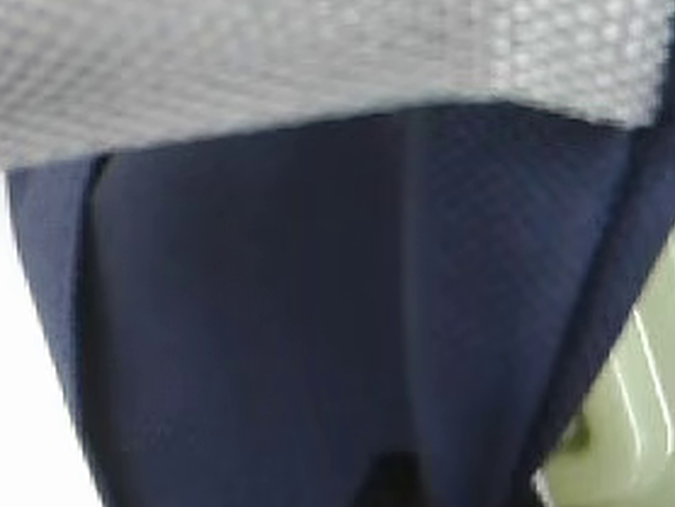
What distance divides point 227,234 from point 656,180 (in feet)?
0.185

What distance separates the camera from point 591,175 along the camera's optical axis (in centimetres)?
10.0

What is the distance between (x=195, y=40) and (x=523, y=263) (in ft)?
0.107

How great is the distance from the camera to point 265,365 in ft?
0.467

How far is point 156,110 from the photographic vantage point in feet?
0.329

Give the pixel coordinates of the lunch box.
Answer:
(651, 411)

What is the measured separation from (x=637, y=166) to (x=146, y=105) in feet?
0.136

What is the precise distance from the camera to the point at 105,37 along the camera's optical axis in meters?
0.098

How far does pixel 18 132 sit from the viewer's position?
0.336 feet

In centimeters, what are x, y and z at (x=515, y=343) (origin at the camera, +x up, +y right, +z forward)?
(-0.8, 1.5, 10.2)

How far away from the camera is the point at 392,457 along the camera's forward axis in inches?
4.65

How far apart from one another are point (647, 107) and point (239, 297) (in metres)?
0.060

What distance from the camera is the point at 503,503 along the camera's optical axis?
10.3cm

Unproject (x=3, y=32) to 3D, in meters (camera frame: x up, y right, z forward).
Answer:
(0.018, -0.027, 0.099)

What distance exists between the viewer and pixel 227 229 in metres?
0.140
